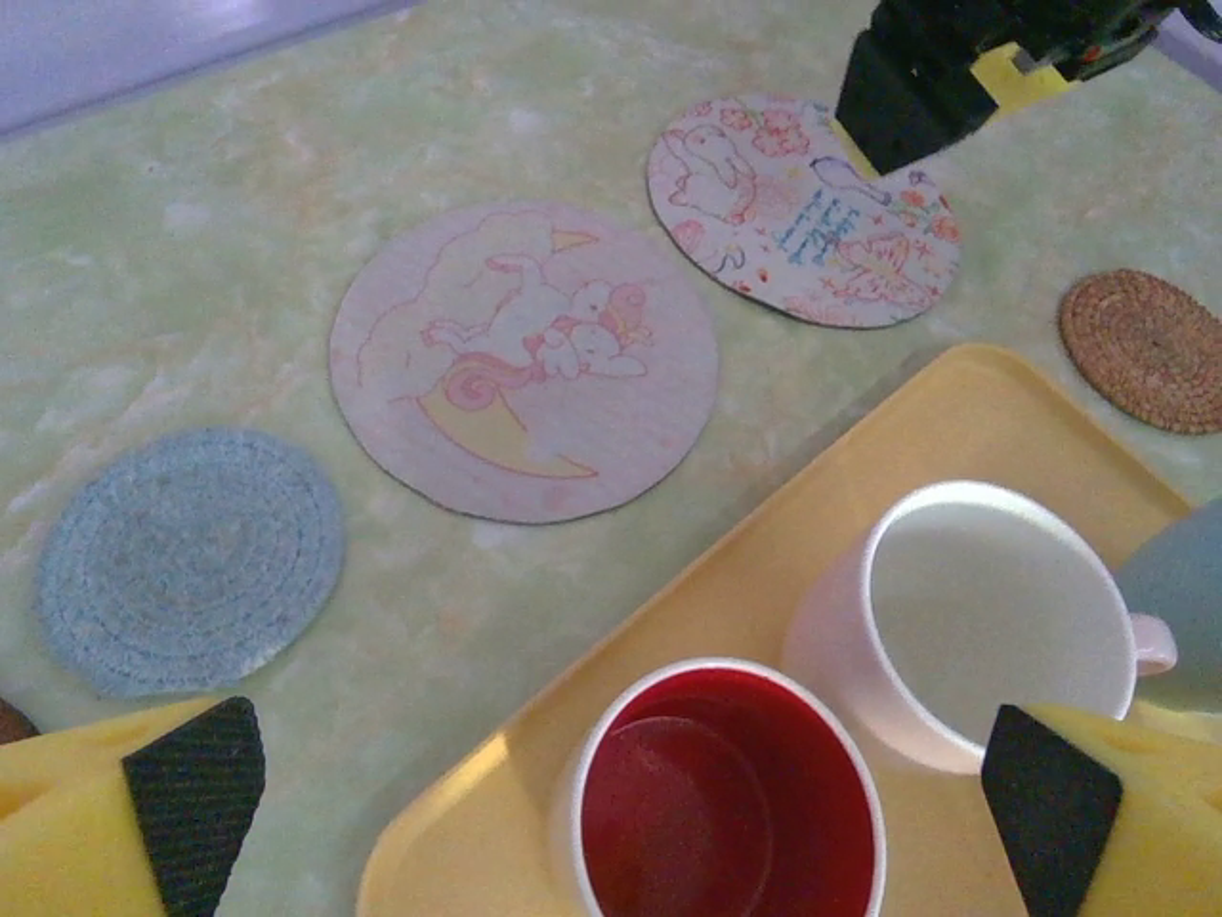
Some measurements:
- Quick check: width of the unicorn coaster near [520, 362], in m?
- about 0.178 m
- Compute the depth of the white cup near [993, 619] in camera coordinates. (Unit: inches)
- about 9.9 in
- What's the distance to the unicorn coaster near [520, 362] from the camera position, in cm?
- about 34.6 cm
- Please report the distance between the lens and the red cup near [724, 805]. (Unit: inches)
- about 10.3 in
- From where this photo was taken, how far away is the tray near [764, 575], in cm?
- about 31.3 cm
